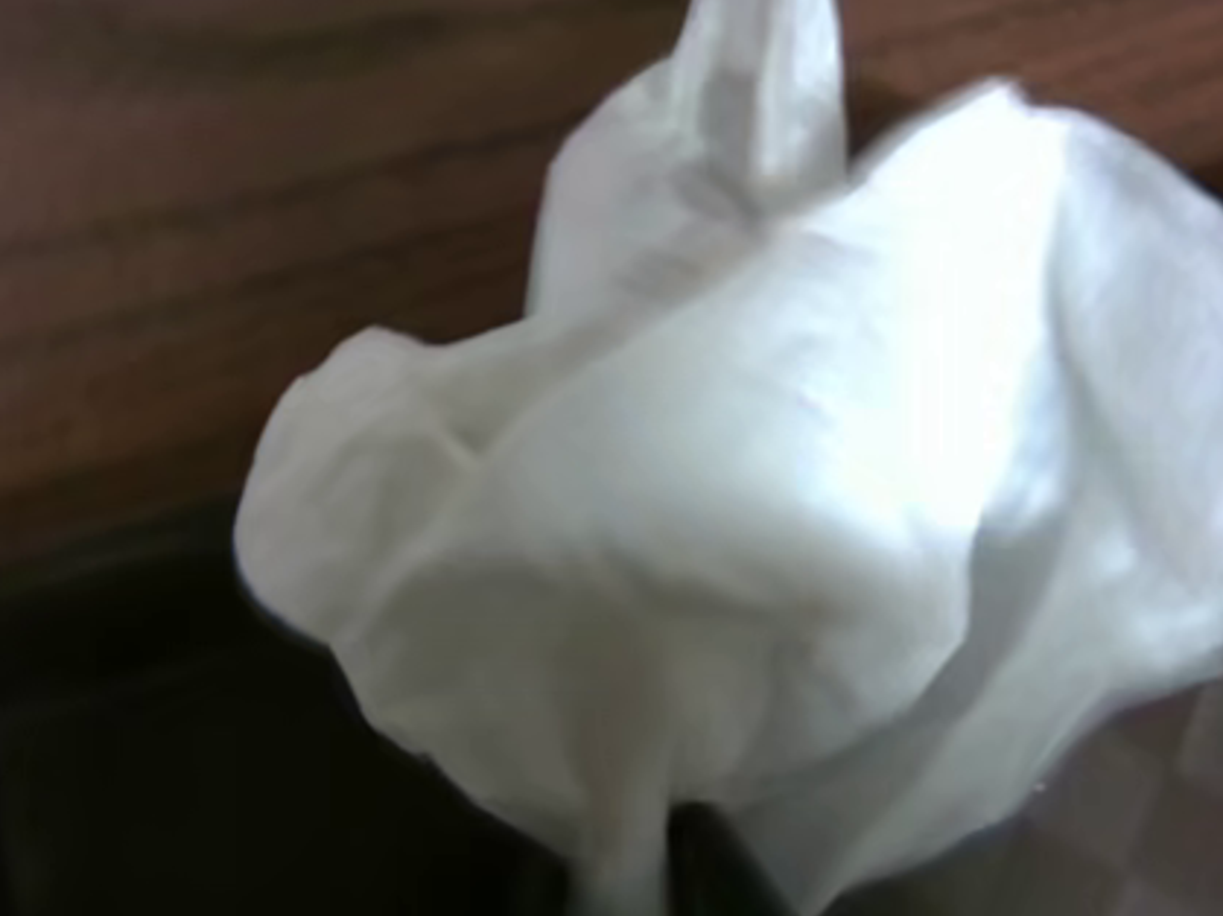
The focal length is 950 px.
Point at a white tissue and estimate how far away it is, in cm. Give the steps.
Location: (757, 541)
Opposite edges: (540, 224), (1056, 755)
Apparent size = √((1056 − 540)² + (755 − 224)²) = 740 px
Real size ≈ 8.3 cm
Depth = focal length × real size ÷ apparent size = 950 × 8.3 ÷ 740 = 10.7 cm
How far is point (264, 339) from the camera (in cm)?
11.1
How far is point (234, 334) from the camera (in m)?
0.111
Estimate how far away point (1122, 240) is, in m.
0.106
